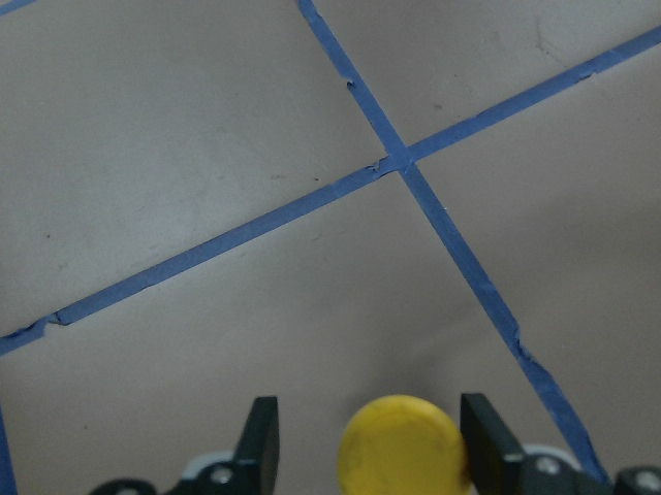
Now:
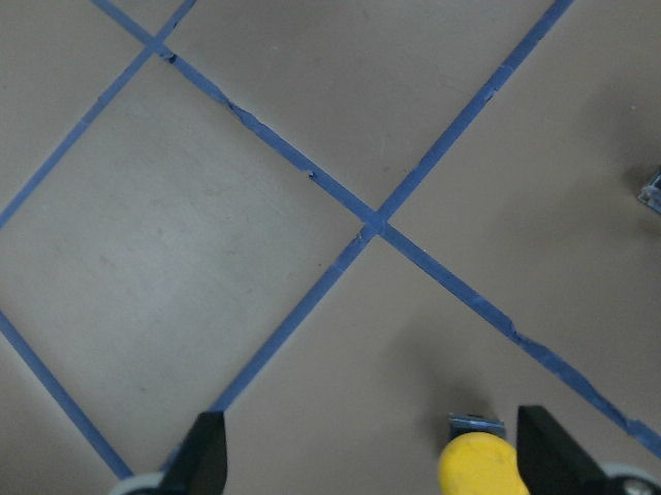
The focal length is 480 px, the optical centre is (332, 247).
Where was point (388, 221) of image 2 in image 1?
[417, 162]
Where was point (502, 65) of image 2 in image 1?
[613, 51]
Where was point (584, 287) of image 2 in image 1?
[624, 321]
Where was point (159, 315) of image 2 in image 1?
[110, 165]
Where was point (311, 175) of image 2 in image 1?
[350, 84]
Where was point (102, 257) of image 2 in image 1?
[82, 84]
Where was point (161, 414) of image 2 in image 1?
[55, 272]
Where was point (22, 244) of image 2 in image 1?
[6, 43]
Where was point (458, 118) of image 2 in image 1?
[542, 84]
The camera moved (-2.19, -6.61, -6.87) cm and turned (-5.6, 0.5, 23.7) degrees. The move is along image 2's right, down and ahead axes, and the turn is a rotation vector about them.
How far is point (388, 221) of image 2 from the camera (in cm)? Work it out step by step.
Match in image 1: (417, 162)
Lens distortion: small
With the camera's turn undone = (417, 162) rotated by (5.6, -0.5, -23.7) degrees = (363, 87)
Shift in y = 87 - 221 = -134 px
Pixels from centre = 87 - 247 = -160 px
Depth = (focal length × move down - pixels from centre × move ahead) / shift = (480 × (-6.61) - (-160) × (-6.87)) / (-134) = (-3172.8 - 1099.2) / (-134) = -4272 / (-134) = 31.9 cm
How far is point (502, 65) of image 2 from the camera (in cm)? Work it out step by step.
Match in image 1: (613, 51)
Lens distortion: small
With the camera's turn undone = (613, 51) rotated by (5.6, -0.5, -23.7) degrees = (506, -107)
Shift in y = -107 - 65 = -172 px
Pixels from centre = -107 - 247 = -354 px
Depth = (focal length × move down - pixels from centre × move ahead) / shift = (480 × (-6.61) - (-354) × (-6.87)) / (-172) = (-3172.8 - 2431.98) / (-172) = -5604.78 / (-172) = 32.6 cm
